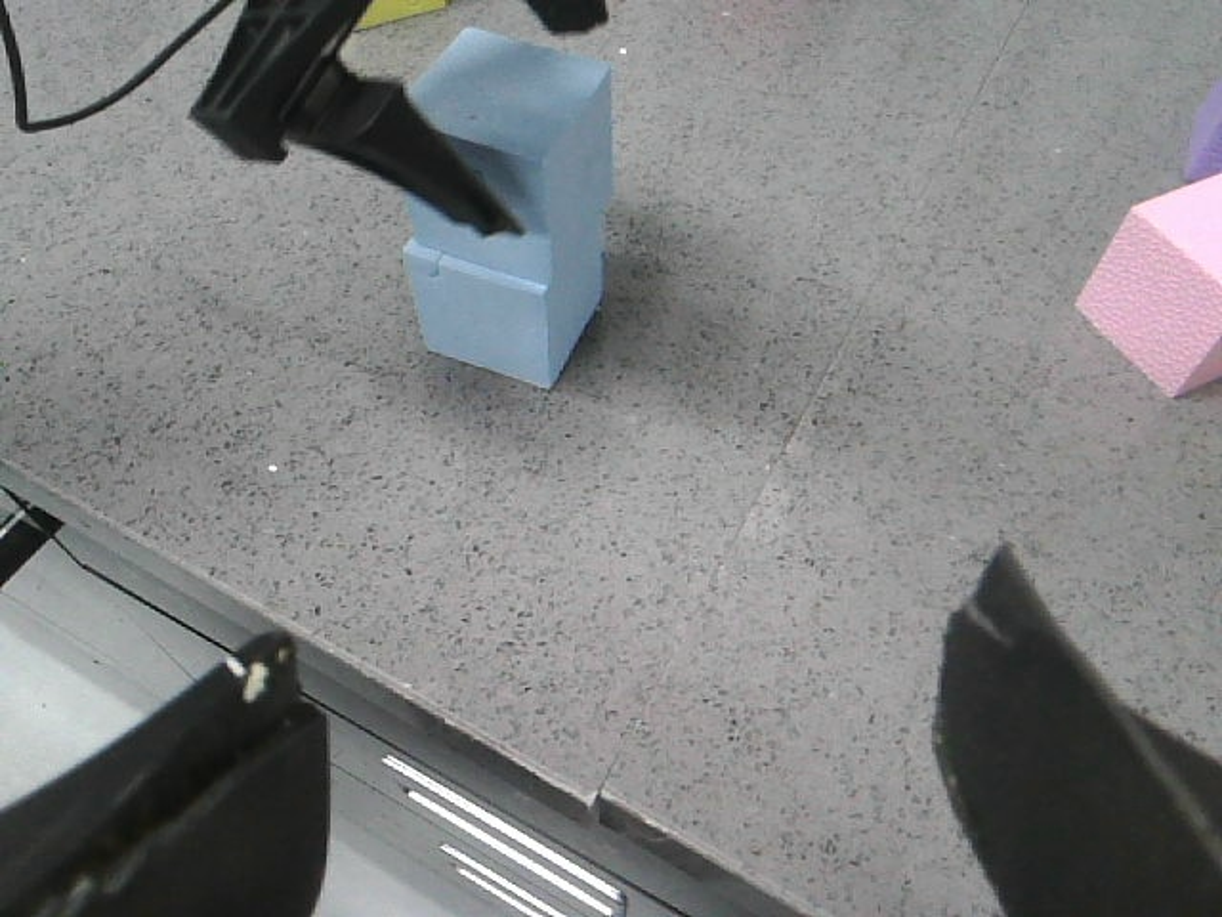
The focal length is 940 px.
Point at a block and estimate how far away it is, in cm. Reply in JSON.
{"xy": [1152, 295], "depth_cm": 39.0}
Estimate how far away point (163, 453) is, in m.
0.38
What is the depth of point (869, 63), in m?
0.54
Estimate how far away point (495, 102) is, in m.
0.33
